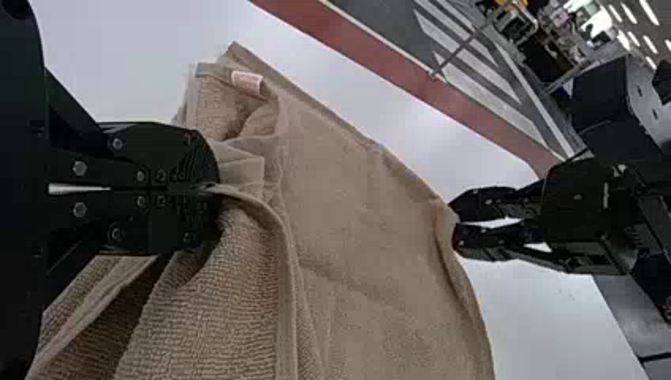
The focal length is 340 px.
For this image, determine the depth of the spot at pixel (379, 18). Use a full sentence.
In this image, the depth of the spot at pixel (379, 18) is roughly 335 centimeters.
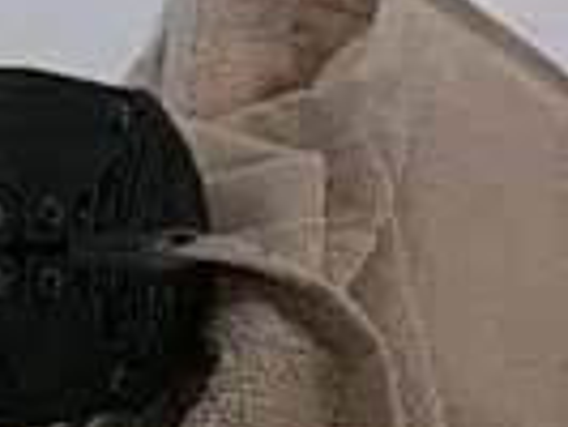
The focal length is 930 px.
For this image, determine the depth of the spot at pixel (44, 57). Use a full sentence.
In this image, the depth of the spot at pixel (44, 57) is roughly 28 centimeters.
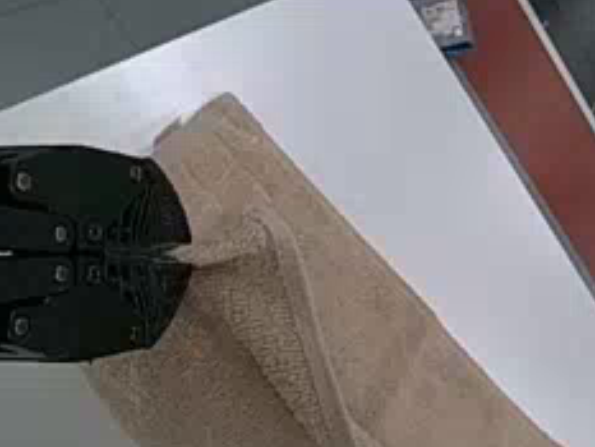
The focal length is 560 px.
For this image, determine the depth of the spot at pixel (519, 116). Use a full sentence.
In this image, the depth of the spot at pixel (519, 116) is roughly 231 centimeters.
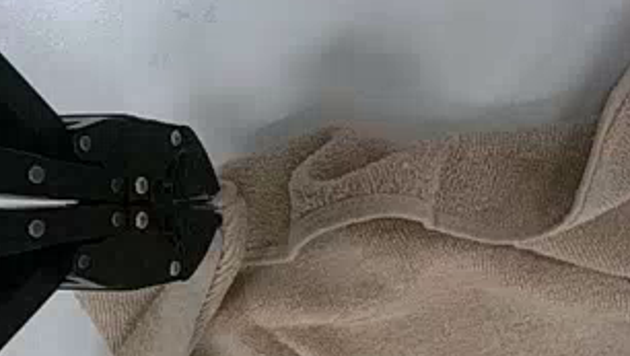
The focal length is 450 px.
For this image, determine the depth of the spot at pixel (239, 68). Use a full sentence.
In this image, the depth of the spot at pixel (239, 68) is roughly 21 centimeters.
